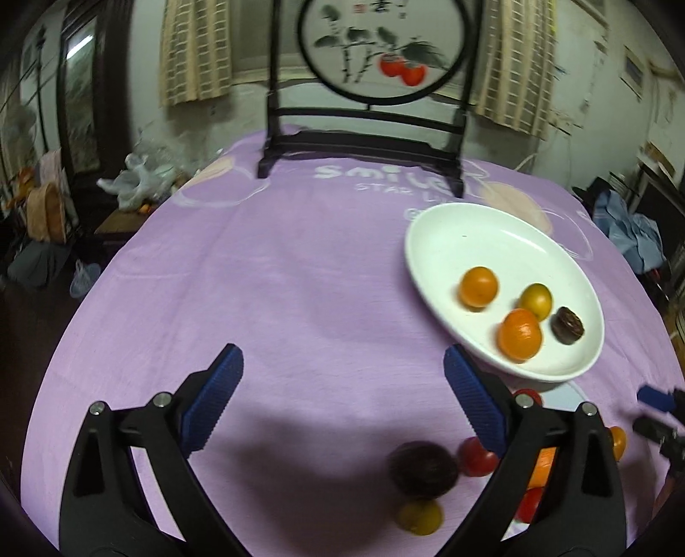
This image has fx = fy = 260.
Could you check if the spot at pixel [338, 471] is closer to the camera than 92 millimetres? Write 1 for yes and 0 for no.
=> 0
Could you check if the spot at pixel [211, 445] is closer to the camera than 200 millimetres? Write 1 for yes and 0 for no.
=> 1
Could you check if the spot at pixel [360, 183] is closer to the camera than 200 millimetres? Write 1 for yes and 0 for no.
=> 0
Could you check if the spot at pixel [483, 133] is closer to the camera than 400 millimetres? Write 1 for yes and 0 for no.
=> 0
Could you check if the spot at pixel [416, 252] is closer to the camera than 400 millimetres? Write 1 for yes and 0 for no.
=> 1
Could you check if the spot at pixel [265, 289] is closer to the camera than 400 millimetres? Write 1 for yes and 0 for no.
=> 1
